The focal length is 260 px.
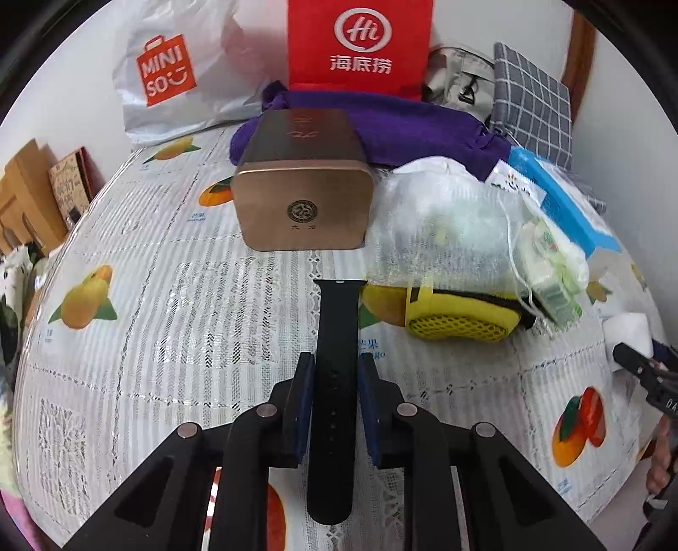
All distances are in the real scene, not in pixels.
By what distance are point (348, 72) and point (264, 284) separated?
0.381 m

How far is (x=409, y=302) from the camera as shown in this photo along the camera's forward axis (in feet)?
0.463

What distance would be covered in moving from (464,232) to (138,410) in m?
0.221

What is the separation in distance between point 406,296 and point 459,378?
0.059 m

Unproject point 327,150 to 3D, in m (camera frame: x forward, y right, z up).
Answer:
(0.136, -0.004, 0.084)

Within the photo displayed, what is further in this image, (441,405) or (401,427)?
(441,405)

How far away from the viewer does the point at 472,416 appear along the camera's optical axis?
4.56 inches

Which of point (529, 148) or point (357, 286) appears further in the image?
point (529, 148)

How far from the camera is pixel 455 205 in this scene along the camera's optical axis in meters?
0.152

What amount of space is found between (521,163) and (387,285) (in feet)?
0.757

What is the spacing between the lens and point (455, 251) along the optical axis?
142 millimetres

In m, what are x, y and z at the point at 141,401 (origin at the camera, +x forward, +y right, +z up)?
(0.108, -0.109, -0.060)

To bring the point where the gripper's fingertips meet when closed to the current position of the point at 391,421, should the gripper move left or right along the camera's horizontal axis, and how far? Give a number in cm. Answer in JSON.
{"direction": "right", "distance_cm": 1.8}

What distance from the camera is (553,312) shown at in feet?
0.432

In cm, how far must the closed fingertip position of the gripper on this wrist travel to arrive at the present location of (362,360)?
2.2

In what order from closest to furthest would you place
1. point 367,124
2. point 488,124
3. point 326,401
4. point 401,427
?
point 401,427
point 326,401
point 367,124
point 488,124

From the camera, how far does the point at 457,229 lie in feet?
0.482

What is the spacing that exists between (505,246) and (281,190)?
0.447 ft

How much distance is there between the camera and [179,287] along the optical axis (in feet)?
0.498

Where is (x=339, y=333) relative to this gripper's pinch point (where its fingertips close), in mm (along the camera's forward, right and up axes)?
(6, 3, 14)

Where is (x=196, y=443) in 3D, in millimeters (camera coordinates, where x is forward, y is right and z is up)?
(56, -38, -41)

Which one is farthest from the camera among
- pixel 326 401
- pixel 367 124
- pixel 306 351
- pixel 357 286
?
pixel 367 124

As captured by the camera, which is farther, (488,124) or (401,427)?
(488,124)

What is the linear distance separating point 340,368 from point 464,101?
49.6 centimetres

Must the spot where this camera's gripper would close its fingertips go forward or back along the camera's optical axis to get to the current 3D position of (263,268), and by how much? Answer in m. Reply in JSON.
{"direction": "forward", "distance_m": 0.033}

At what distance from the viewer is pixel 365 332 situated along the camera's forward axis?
141mm

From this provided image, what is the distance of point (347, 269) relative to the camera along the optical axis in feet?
0.550
